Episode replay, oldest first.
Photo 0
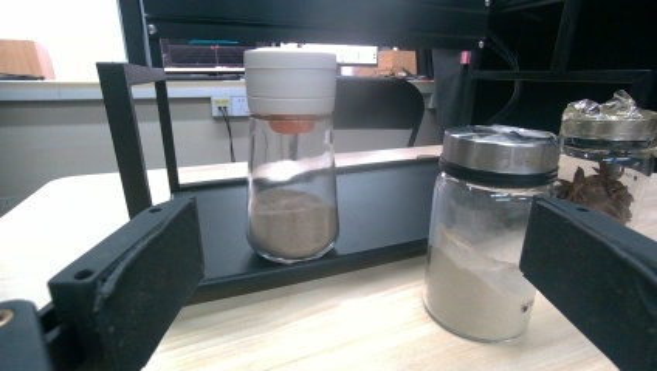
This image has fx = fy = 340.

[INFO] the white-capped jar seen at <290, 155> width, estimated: 6.1 centimeters
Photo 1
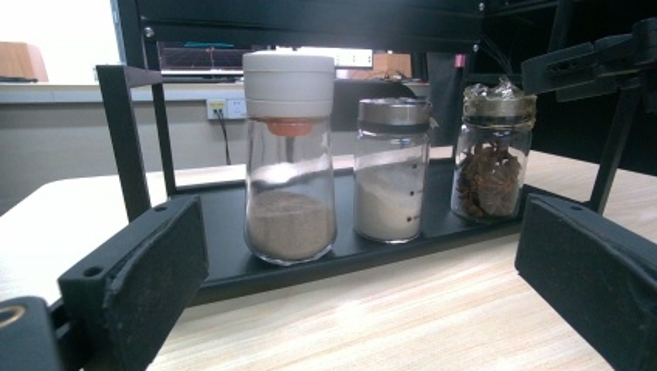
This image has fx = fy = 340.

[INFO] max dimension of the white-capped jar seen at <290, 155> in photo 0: 14.2 centimeters
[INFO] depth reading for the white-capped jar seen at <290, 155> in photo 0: 22.3 centimeters
